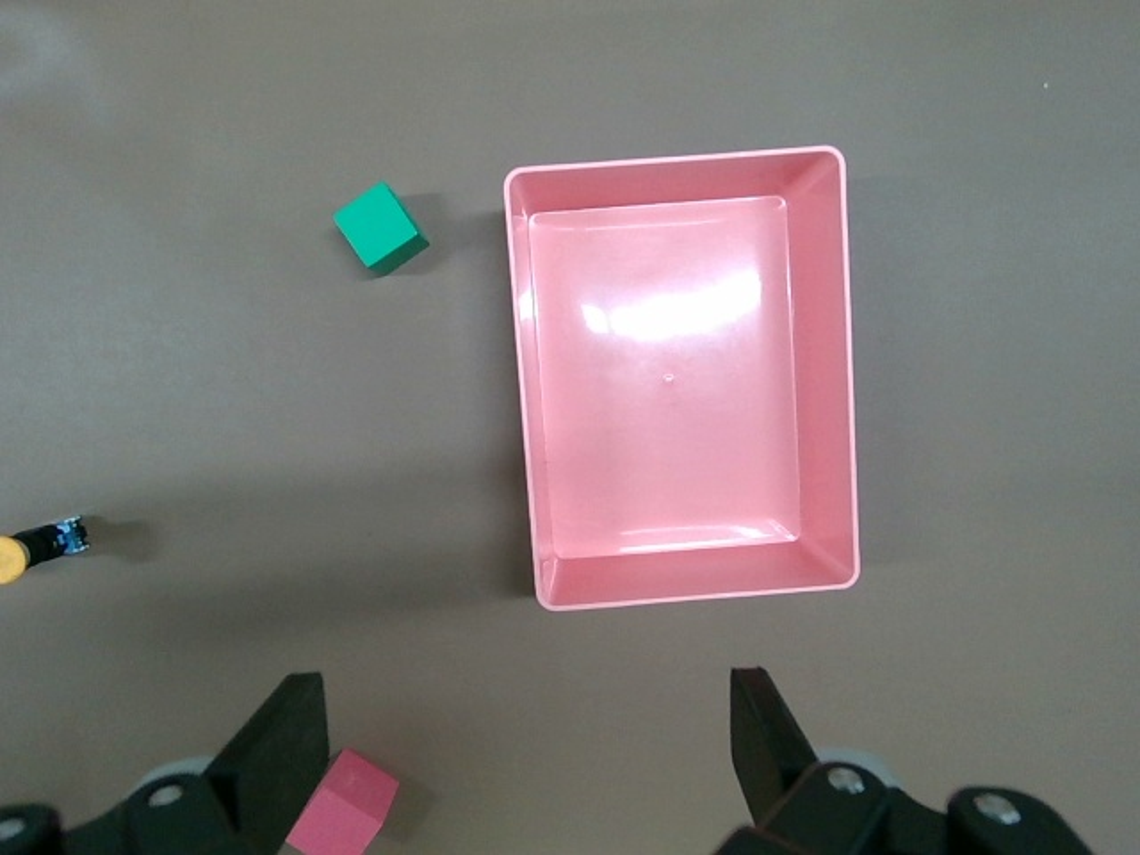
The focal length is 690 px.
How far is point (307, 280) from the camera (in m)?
0.577
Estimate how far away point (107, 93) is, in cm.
55.9
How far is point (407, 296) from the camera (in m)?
0.579
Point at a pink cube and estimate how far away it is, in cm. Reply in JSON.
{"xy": [346, 811], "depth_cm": 56.7}
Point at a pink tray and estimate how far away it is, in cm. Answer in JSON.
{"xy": [683, 307], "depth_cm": 58.0}
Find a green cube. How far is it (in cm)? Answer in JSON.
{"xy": [374, 221], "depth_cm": 53.0}
